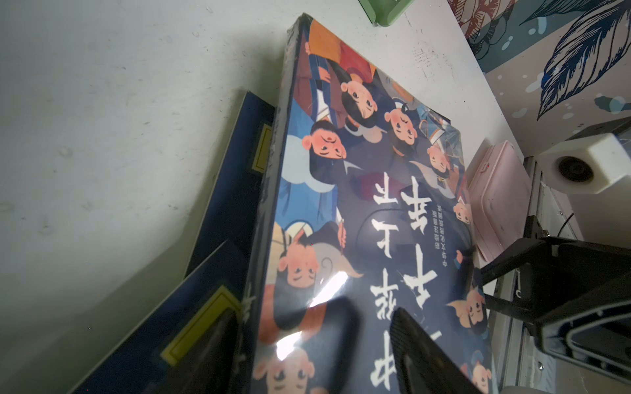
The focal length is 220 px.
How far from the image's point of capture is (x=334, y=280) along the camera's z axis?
9.9 cm

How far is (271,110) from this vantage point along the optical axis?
143 millimetres

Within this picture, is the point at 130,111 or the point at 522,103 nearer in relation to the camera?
the point at 130,111

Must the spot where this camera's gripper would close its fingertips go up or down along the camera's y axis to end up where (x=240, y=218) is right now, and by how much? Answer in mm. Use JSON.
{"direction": "up", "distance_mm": 38}

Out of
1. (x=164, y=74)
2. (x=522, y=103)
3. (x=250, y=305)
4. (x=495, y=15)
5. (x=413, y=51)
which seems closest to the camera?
(x=250, y=305)

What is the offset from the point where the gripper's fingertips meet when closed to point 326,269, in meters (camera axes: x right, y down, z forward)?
(0.006, -0.019, 0.004)

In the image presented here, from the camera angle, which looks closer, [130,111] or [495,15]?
[130,111]

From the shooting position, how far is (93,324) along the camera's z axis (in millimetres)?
91

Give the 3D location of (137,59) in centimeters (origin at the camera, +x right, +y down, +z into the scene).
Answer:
(-9.7, -6.8, 12.1)

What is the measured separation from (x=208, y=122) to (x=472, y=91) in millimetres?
464

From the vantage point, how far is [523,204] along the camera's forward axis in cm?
31.9

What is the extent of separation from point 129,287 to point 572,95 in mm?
723

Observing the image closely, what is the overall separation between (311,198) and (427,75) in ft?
1.038

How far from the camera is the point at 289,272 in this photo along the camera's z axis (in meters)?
0.088

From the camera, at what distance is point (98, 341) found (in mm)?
91

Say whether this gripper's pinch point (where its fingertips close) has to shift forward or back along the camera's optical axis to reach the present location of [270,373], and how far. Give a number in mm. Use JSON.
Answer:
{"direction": "back", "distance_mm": 18}

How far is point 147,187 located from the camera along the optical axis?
11.1 cm

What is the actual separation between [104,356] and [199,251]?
50 millimetres

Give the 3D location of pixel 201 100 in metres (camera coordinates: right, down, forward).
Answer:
(-0.069, -0.052, 0.135)

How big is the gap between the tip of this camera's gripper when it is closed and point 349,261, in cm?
2.9

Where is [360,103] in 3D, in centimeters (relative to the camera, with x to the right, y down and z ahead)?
(2.9, -5.3, 14.0)

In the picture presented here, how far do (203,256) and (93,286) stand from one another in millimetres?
42

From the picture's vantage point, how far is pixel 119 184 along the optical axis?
0.345 feet

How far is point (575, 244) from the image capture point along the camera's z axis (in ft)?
0.551

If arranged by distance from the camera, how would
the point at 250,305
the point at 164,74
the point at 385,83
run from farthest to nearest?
1. the point at 385,83
2. the point at 164,74
3. the point at 250,305

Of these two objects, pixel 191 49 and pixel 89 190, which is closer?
pixel 89 190

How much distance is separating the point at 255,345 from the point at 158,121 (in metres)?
0.115
